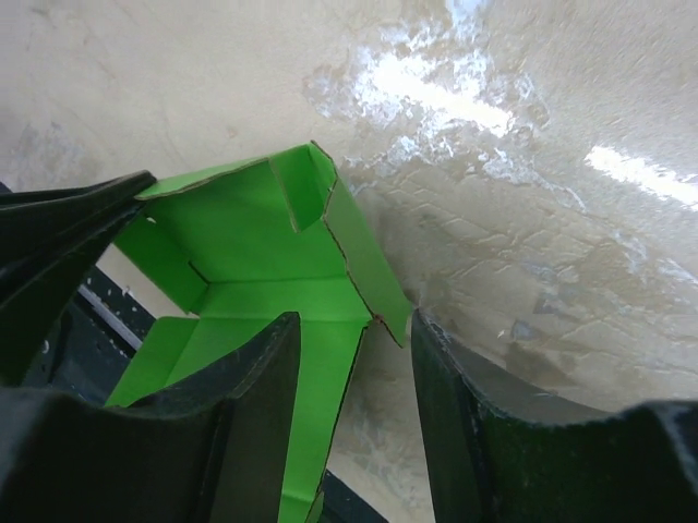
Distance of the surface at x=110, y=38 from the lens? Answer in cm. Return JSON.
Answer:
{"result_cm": 31.0}
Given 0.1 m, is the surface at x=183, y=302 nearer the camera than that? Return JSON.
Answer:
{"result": false}
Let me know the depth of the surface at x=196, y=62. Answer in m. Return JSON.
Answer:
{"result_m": 0.268}
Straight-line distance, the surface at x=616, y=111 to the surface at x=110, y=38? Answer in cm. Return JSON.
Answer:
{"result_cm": 33.5}
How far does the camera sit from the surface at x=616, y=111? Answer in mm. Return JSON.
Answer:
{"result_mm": 160}
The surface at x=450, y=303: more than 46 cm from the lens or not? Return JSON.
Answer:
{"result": false}
